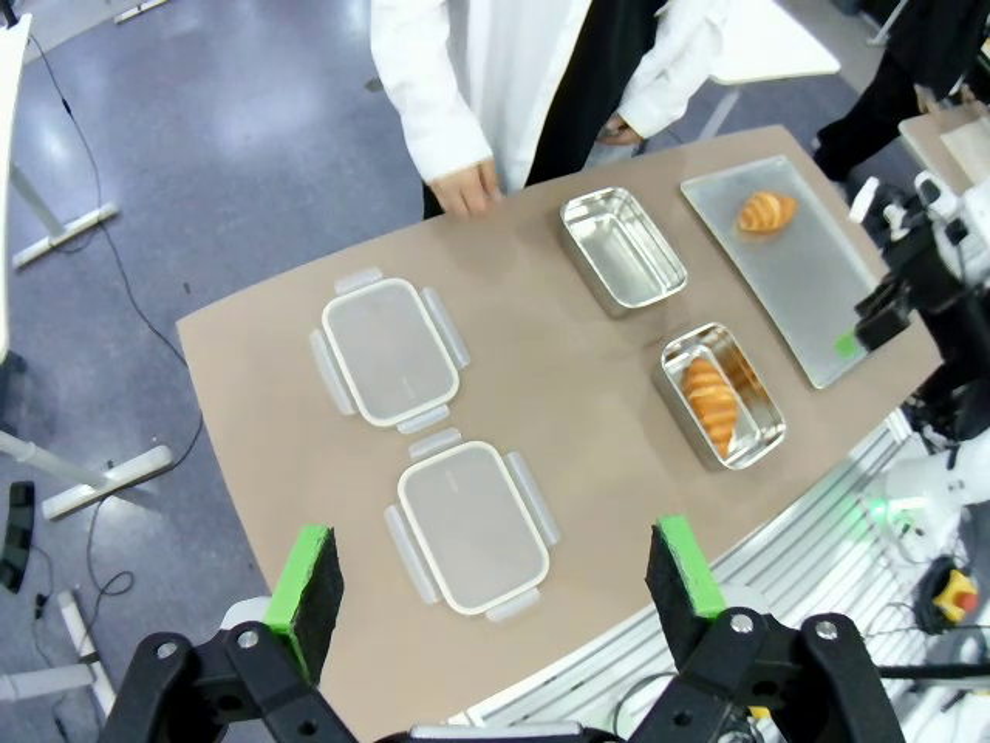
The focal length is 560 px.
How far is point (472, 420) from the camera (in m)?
0.685
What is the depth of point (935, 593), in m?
0.816
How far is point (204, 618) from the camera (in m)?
1.277
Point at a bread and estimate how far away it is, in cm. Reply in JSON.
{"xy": [709, 395], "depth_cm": 69.7}
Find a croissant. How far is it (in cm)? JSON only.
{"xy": [768, 212], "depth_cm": 84.0}
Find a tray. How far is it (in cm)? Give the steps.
Pixel: (627, 262)
Edge pixels: (583, 197), (654, 303)
Size in pixels = √((654 - 583)² + (303 - 197)²) = 128 px
Actual size ≈ 18.4 cm
Distance from the camera = focal length · actual size / size in pixels = 560 · 18.4 / 128 = 80.5 cm
